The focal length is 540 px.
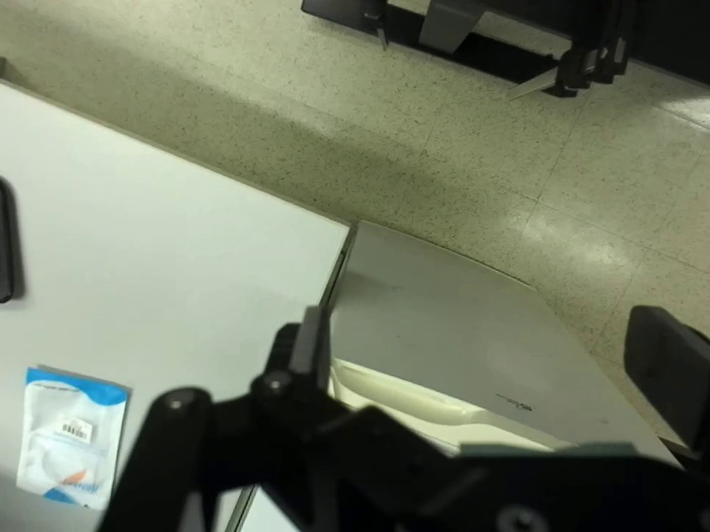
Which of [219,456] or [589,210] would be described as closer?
[219,456]

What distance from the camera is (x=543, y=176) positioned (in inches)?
54.11

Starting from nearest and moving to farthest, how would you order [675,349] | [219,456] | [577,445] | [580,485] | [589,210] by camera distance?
1. [580,485]
2. [219,456]
3. [675,349]
4. [577,445]
5. [589,210]

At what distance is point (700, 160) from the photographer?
1.329m

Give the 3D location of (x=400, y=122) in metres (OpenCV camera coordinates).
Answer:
(0.116, -0.365, 1.373)

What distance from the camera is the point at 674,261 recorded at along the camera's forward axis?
4.589 ft

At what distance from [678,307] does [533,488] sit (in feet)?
5.214

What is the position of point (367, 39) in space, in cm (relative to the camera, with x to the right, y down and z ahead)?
(3.0, -55.4, 132.7)

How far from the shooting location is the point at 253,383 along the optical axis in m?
0.116

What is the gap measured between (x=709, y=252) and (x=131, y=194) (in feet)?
4.575

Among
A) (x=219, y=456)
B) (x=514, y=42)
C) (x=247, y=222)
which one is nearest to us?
(x=219, y=456)

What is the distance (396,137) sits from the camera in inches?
54.47

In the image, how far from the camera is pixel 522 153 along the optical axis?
136.6cm

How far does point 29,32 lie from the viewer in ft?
4.580

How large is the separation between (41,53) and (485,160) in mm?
1154

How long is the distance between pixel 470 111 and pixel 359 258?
1.921ft

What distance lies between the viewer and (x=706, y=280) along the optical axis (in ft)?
4.607

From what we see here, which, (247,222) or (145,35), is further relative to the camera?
(145,35)

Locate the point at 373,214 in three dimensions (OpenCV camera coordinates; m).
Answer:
(0.049, -0.137, 1.442)

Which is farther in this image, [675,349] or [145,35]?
[145,35]

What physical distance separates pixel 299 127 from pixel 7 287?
0.841 meters

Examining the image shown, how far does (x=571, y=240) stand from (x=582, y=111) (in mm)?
327

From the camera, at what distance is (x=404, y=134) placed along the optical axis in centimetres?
137.9
